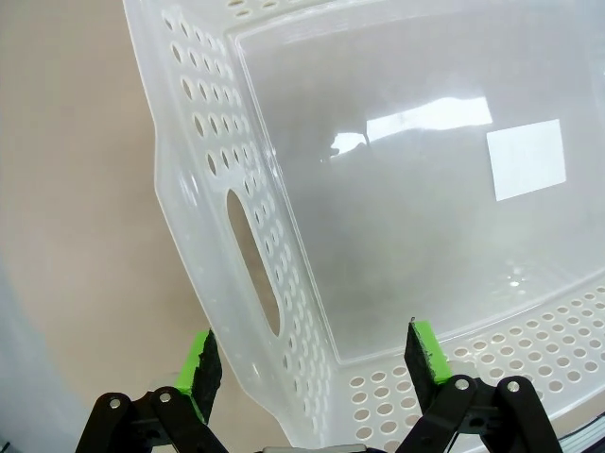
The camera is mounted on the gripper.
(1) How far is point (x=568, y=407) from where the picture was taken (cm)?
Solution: The z-distance from the camera to point (x=568, y=407) is 10.6 centimetres.
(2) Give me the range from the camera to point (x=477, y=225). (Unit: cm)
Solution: The camera is separated from point (x=477, y=225) by 16.0 centimetres.
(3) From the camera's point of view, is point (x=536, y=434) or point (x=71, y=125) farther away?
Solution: Out of point (x=71, y=125) and point (x=536, y=434), the one further from the camera is point (x=71, y=125).
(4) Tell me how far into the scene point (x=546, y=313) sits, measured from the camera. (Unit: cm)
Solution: The depth of point (x=546, y=313) is 16.5 centimetres.
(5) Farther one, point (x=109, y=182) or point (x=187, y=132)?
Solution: Ranking point (x=109, y=182) and point (x=187, y=132) by depth, the farther comes out as point (x=109, y=182).
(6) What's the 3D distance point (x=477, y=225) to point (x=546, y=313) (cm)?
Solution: In the real scene, point (x=477, y=225) and point (x=546, y=313) are separated by 7.8 centimetres, point to point.
